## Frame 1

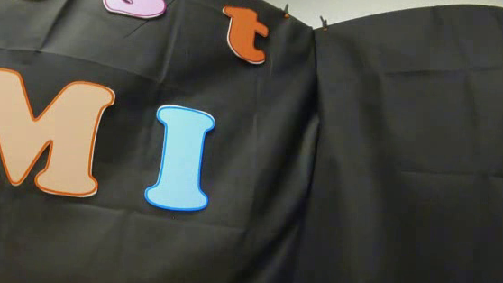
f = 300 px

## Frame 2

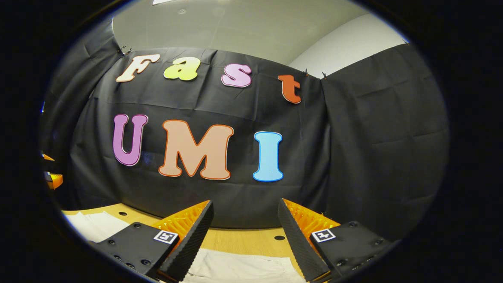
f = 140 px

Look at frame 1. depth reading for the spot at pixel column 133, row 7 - 67.3 cm
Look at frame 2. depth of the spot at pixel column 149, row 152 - 50.6 cm
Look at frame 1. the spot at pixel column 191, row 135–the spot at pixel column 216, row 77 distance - 21.3 cm
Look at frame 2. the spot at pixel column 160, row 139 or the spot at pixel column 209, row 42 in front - the spot at pixel column 160, row 139
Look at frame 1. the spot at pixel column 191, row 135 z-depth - 68.9 cm
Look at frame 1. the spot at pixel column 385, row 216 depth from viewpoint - 77.8 cm
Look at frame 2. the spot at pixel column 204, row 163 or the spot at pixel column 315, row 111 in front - the spot at pixel column 204, row 163
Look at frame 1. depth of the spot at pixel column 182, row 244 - 62.9 cm
